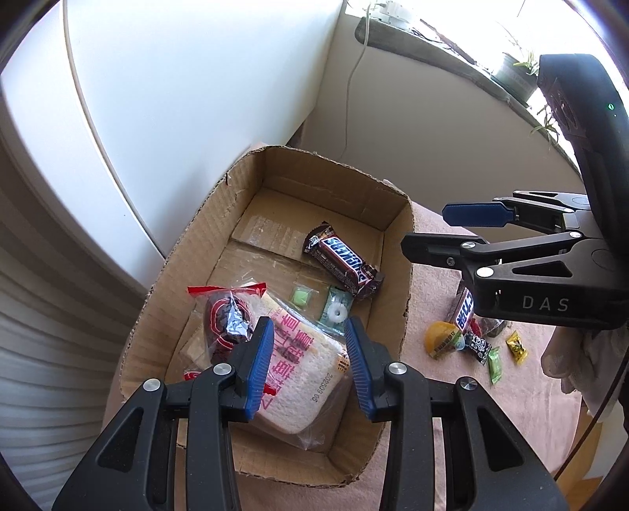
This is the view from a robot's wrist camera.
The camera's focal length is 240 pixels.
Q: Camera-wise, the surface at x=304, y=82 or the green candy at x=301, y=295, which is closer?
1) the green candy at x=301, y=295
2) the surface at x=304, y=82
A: 1
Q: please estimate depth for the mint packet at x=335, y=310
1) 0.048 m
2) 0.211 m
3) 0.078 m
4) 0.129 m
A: 2
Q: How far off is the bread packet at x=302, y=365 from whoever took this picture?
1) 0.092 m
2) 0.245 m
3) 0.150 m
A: 3
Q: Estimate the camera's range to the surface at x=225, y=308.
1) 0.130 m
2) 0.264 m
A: 1
